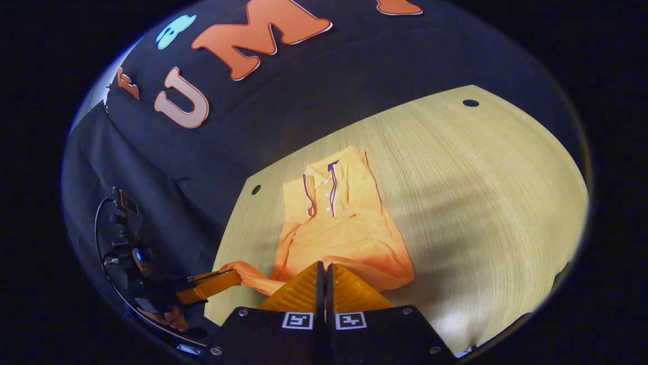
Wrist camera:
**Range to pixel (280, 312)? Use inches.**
2.4 inches.

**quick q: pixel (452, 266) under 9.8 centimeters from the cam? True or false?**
False.

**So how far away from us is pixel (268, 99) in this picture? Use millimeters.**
505 millimeters.

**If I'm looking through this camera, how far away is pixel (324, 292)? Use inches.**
3.7 inches.

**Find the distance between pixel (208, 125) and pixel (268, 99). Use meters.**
0.282 meters.

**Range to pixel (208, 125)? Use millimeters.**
566 millimeters.

